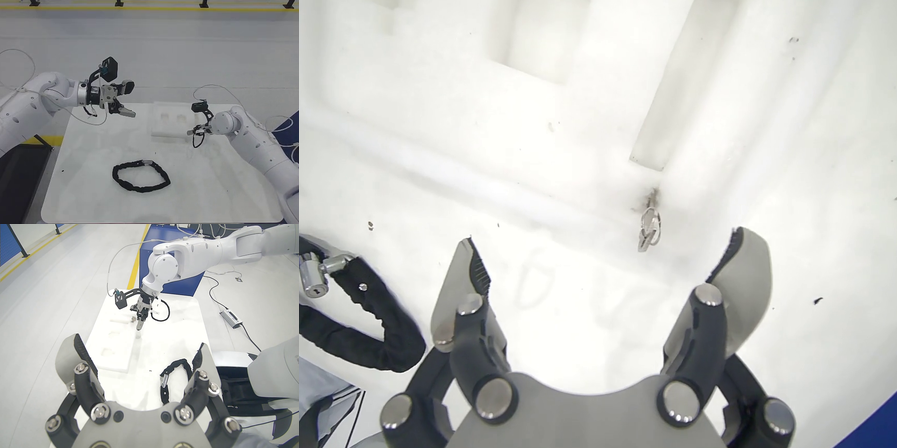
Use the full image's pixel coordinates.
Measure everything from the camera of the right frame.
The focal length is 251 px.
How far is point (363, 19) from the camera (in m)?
0.137
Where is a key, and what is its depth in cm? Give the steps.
Location: (649, 226)
Edge pixels: (648, 247), (652, 206)
Size in pixels = √((652 - 648)² + (247 - 206)²) = 41 px
Physical size ≈ 2.6 cm
Depth = focal length · physical size / size in pixels = 251 · 2.6 / 41 = 15.9 cm
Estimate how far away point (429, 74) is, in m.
0.144
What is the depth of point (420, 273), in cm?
24.3
